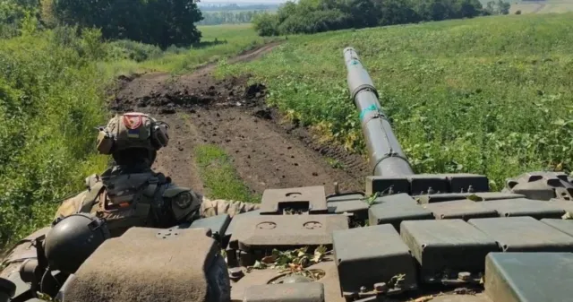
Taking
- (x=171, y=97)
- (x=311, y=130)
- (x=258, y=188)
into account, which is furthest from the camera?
(x=171, y=97)

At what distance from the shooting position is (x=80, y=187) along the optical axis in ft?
37.4

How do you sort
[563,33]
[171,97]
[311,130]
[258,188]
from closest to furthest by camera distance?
[258,188], [311,130], [171,97], [563,33]

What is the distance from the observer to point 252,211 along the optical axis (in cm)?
553

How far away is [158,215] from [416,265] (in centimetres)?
273

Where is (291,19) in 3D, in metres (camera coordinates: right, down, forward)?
(0.55, -14.68, 77.56)

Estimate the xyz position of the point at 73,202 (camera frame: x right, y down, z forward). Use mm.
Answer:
(-1805, 441, 5902)

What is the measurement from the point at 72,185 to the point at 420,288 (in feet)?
29.6

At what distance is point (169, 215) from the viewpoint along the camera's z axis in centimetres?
549

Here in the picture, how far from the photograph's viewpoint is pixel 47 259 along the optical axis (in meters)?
3.98

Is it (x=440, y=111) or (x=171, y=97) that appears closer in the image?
(x=440, y=111)

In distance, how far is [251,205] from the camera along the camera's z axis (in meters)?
5.96

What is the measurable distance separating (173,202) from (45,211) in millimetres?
5243

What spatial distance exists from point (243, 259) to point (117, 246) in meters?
1.38

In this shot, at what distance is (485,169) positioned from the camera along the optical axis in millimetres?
11203

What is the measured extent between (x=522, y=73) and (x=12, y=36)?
24156mm

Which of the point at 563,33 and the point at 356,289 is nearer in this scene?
the point at 356,289

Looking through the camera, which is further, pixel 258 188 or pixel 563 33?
pixel 563 33

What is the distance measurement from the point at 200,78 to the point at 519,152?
23.2 meters

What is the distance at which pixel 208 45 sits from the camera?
215 feet

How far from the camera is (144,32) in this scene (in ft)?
212

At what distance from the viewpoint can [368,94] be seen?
32.8 ft

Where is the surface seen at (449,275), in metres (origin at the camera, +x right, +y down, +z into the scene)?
(0.76, 0.58, 3.25)
